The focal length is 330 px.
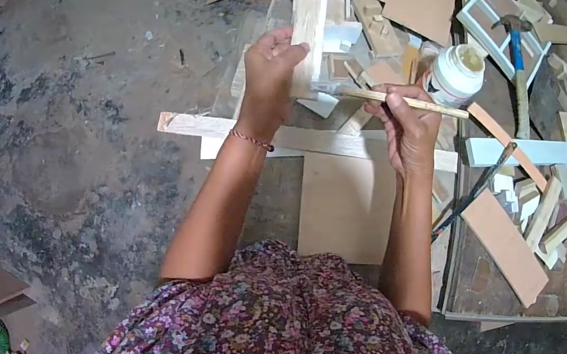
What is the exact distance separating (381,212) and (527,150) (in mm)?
347

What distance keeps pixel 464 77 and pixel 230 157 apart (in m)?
0.425

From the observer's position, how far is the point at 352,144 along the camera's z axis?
1.841 feet

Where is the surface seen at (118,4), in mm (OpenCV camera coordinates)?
(-1095, -1152, 1755)

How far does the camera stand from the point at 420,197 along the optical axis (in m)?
0.360

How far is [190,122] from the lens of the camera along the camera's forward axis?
56.6cm

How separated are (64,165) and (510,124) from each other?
1892mm

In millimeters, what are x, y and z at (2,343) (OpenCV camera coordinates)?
(-1625, 986, 1166)

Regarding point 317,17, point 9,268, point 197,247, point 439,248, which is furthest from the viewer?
point 9,268

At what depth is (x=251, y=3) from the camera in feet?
5.735

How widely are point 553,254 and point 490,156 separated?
253 mm

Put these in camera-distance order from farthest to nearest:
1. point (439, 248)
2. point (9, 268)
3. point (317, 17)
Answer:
point (9, 268)
point (439, 248)
point (317, 17)

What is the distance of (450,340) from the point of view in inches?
50.70

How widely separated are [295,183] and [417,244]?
0.243 meters

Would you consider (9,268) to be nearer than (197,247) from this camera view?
No

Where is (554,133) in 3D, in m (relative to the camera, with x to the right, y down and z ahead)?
(0.653, -0.102, 0.577)

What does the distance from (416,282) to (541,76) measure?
62.0 cm

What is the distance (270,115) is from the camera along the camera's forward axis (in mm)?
317

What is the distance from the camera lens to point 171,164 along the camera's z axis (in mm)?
1453

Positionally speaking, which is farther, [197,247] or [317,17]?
[317,17]

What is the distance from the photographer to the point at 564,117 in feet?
1.886

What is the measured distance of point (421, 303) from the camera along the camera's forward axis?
1.163ft
